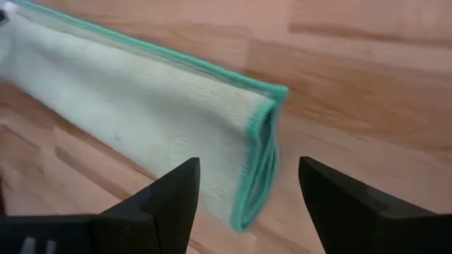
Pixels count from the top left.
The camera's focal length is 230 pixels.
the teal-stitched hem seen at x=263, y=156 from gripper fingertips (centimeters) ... 3.3
